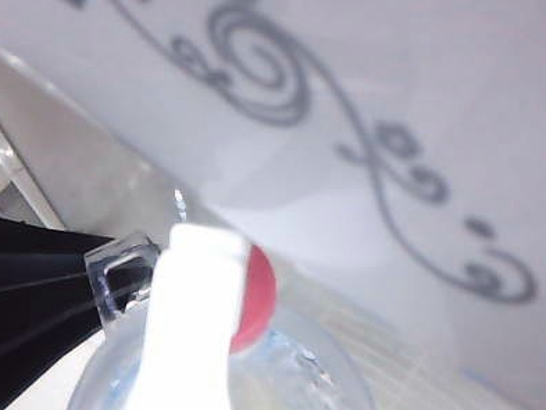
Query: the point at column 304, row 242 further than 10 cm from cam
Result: no
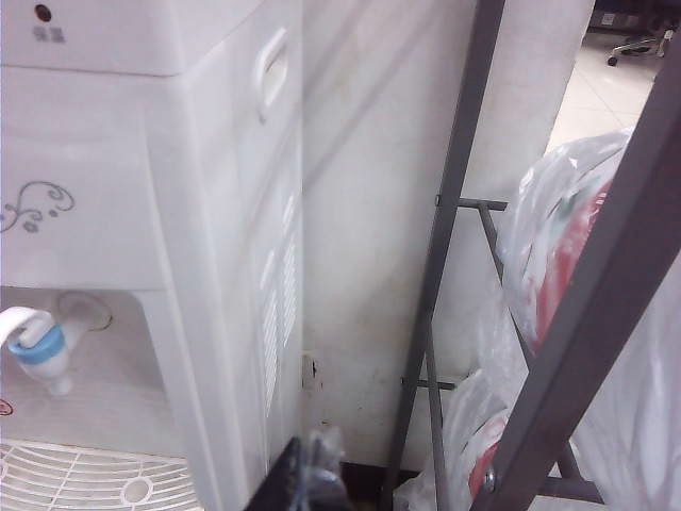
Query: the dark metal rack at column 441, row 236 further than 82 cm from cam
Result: no
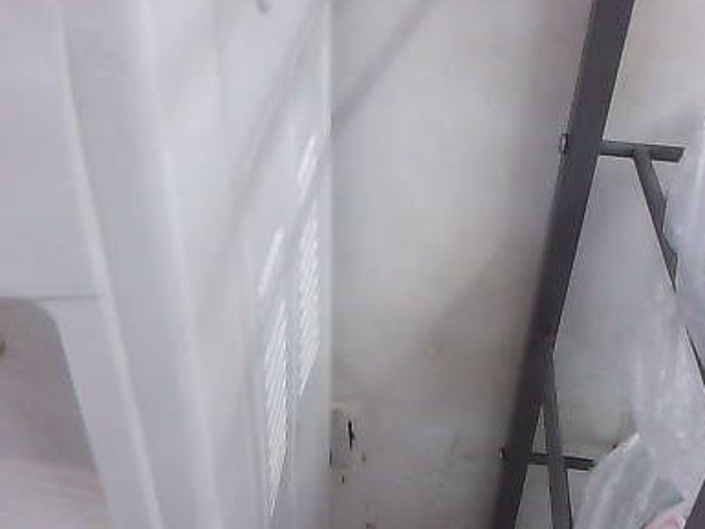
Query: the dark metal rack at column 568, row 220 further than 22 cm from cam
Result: yes
